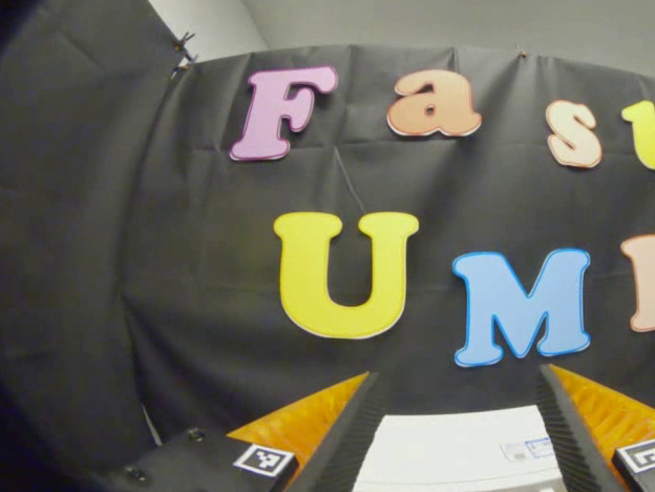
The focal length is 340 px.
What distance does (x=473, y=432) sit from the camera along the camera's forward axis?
0.505 meters

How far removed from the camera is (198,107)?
98.1cm

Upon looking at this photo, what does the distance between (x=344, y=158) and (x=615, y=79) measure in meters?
1.031

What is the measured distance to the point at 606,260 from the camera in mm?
648

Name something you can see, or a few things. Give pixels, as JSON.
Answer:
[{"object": "microwave", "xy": [458, 478]}]

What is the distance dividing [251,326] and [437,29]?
241.1 cm

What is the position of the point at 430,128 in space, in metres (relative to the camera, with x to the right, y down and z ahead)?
(0.259, -0.356, 0.814)

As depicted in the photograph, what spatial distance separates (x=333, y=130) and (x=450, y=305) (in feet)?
1.987

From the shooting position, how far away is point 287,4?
1.890 m

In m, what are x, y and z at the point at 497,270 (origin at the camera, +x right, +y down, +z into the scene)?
(0.395, 0.072, 0.718)

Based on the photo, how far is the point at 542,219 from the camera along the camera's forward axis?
0.713 meters

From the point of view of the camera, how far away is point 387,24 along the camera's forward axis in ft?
6.386

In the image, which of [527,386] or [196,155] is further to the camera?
[196,155]

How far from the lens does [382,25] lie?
6.463ft

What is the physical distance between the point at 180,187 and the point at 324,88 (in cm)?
53.3

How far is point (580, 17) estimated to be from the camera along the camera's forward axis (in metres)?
1.262

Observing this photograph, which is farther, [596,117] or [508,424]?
[596,117]
